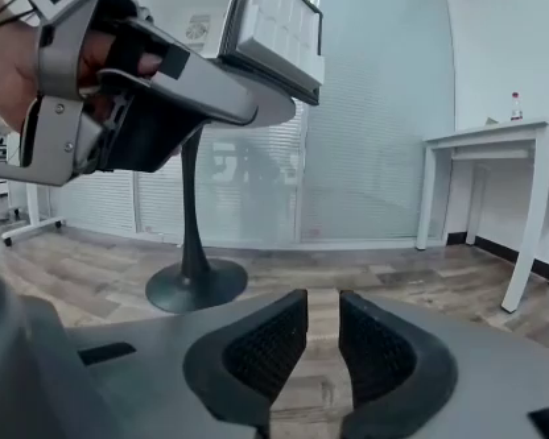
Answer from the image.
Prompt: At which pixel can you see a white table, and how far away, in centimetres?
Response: (x=500, y=143), 44.8 centimeters

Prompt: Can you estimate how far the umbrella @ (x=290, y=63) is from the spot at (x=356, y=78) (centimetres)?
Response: not in the image

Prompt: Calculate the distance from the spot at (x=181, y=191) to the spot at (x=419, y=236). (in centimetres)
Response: around 155.3 centimeters

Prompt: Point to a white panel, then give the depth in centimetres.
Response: (x=275, y=27), 48.7 centimeters

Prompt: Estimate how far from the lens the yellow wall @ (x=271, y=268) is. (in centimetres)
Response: no yellow wall in view

